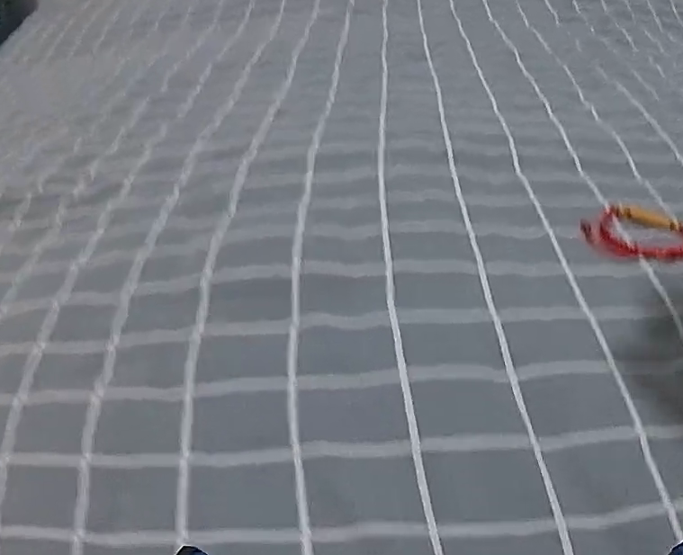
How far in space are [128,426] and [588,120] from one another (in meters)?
0.434

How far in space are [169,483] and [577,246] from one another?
0.251 m

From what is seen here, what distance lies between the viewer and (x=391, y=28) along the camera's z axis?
66.7 centimetres

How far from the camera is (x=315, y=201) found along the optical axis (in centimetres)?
35.4

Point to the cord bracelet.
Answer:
(651,235)

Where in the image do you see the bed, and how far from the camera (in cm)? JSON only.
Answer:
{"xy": [264, 262], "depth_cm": 30.6}

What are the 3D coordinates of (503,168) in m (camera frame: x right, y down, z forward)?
(0.111, -0.081, 0.378)

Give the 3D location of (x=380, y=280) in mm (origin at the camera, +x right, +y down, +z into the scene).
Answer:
(20, 1, 286)

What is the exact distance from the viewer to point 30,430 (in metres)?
0.235

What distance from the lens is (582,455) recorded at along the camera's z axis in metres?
0.199

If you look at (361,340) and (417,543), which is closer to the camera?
(417,543)

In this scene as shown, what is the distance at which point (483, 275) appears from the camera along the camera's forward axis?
0.937ft

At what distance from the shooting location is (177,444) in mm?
224

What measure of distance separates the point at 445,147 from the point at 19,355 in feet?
1.048

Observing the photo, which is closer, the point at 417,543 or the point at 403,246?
the point at 417,543

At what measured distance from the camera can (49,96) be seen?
0.638m

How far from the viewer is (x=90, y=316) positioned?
0.293 meters

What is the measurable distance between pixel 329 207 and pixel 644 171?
243mm

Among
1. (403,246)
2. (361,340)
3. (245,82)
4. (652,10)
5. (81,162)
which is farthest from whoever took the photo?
(652,10)
